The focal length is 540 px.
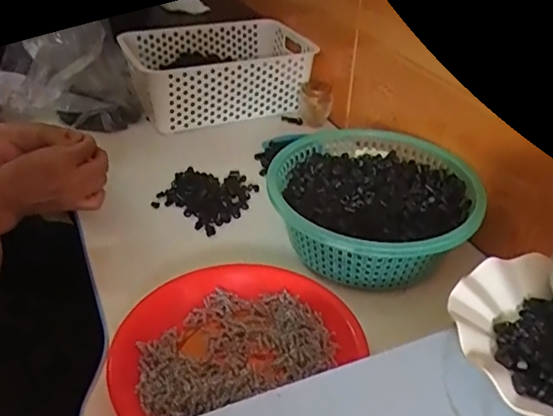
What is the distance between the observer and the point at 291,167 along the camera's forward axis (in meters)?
0.656

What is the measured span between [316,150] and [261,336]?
0.255m

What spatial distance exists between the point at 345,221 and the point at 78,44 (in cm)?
43.9

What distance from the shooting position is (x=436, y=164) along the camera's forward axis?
0.665 meters

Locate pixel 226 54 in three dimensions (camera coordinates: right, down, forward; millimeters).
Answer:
(-91, -278, 988)

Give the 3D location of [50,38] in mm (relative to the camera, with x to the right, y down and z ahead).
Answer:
(-314, -235, 755)

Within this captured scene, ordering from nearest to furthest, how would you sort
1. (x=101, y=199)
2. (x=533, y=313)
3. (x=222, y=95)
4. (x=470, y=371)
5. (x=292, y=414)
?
1. (x=292, y=414)
2. (x=470, y=371)
3. (x=533, y=313)
4. (x=101, y=199)
5. (x=222, y=95)

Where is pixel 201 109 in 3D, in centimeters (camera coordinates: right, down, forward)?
(-11.5, -15.0, 83.1)

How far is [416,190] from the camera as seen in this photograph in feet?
2.081

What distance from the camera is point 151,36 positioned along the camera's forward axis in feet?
2.886

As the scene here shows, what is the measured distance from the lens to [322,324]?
21.16 inches

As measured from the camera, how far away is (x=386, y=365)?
16.69 inches

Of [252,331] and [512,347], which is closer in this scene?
[512,347]

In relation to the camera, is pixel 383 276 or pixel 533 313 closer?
pixel 533 313

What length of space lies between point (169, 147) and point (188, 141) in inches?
1.68

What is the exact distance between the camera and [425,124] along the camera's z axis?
73.1cm

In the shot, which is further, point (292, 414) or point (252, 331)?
point (252, 331)

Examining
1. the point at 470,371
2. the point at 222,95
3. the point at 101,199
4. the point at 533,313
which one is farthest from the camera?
the point at 222,95

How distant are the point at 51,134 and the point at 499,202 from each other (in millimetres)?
527

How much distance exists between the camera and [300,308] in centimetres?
55.2

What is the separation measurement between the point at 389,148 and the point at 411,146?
0.090 feet

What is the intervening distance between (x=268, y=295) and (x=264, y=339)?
0.057 m

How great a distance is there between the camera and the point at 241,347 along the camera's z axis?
51.6cm
